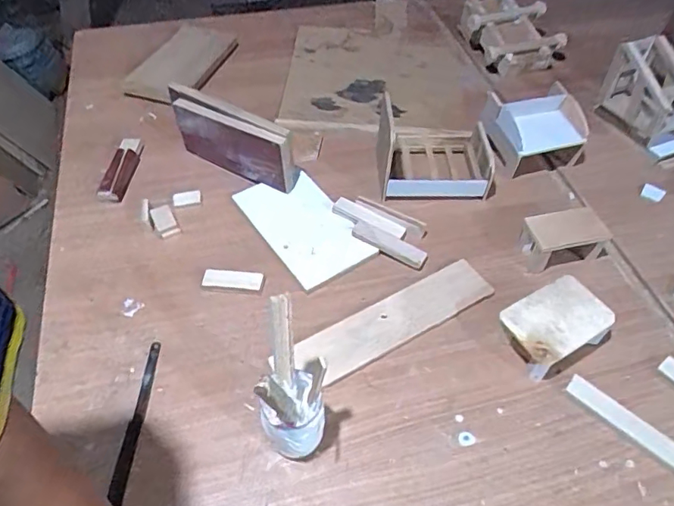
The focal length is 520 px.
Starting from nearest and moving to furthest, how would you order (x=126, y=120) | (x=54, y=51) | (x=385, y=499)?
(x=385, y=499)
(x=126, y=120)
(x=54, y=51)

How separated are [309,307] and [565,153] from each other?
492mm

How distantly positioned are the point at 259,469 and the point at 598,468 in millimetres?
367

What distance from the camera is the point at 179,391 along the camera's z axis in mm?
605

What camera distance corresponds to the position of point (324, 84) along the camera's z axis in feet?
3.13

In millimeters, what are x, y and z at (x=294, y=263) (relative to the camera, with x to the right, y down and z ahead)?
(-59, 15, 731)

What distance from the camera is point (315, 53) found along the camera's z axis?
1.00m

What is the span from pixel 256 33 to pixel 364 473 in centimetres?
83.2

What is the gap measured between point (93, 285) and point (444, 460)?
49.5 centimetres

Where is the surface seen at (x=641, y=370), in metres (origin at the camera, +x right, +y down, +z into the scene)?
(0.372, 0.144, 0.634)

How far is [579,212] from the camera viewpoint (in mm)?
725

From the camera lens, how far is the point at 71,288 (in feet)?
2.26

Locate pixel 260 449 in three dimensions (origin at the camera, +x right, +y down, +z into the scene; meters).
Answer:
(-0.083, 0.214, 0.565)

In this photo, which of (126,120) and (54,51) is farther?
(54,51)

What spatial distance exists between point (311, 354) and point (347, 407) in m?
0.08

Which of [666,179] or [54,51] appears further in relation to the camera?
[54,51]

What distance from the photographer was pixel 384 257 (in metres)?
0.73

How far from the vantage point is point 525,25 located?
3.365 ft

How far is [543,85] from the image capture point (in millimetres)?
1074

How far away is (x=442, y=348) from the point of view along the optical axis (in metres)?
0.65

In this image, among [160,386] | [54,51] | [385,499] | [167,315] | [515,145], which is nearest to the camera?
[385,499]

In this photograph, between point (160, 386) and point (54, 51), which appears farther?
point (54, 51)

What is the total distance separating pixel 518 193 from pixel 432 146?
0.16 metres
